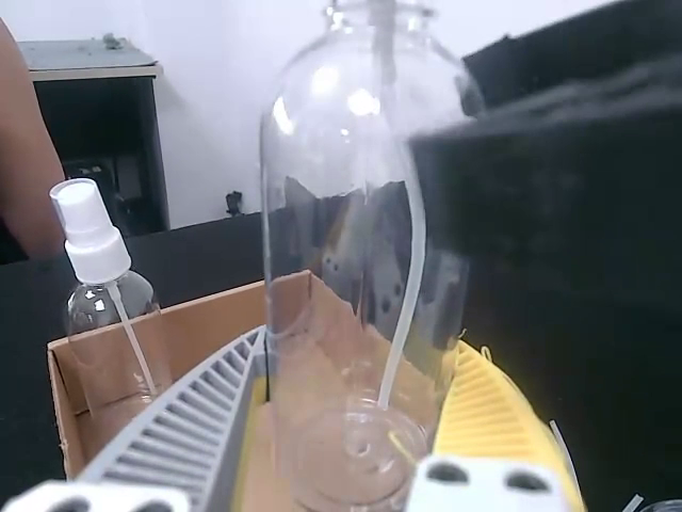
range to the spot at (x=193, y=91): 1.7 metres
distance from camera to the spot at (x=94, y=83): 1.5 metres
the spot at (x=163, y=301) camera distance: 0.4 metres
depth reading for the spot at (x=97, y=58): 1.6 metres
